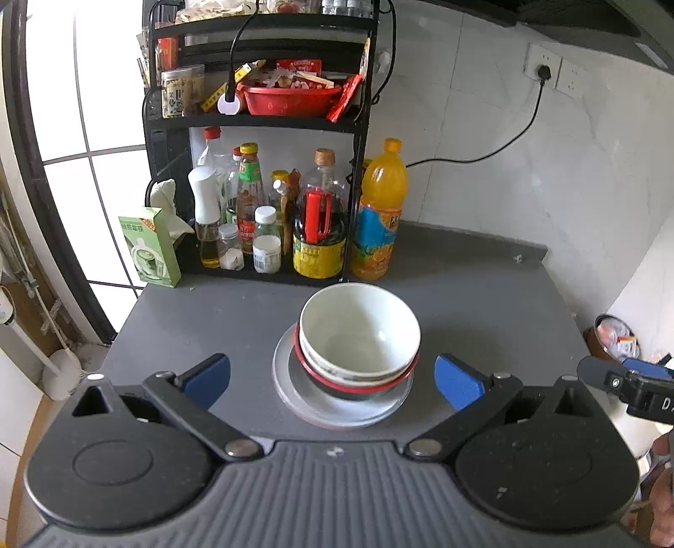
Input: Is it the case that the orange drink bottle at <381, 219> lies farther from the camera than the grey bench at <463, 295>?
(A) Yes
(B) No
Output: B
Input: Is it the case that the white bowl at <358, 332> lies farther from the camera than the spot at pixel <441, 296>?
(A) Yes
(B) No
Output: B
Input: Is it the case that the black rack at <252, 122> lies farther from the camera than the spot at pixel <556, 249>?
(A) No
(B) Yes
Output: A
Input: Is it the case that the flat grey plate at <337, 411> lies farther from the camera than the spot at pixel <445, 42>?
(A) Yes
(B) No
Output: B
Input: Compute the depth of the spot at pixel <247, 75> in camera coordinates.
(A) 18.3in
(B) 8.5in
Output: A
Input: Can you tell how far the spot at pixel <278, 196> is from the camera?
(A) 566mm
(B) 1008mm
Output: A
